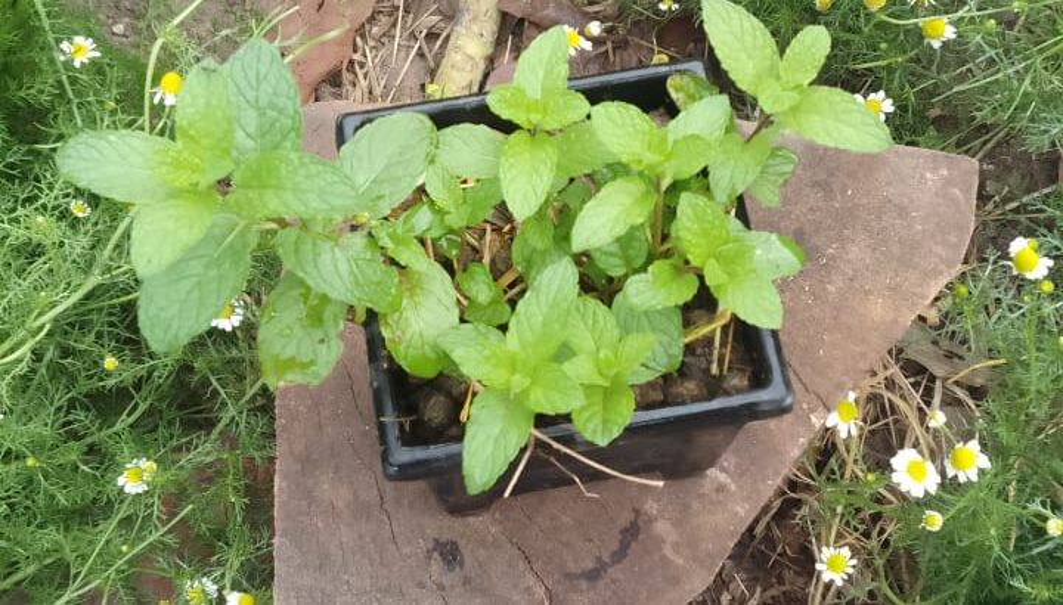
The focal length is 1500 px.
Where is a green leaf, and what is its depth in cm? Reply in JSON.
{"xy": [195, 285], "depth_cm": 50.0}
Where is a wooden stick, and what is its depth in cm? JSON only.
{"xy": [595, 464], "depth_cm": 58.7}
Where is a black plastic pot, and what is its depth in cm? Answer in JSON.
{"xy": [647, 428], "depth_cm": 56.5}
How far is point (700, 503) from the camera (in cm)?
67.6
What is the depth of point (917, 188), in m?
0.714
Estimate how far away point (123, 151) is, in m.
0.505
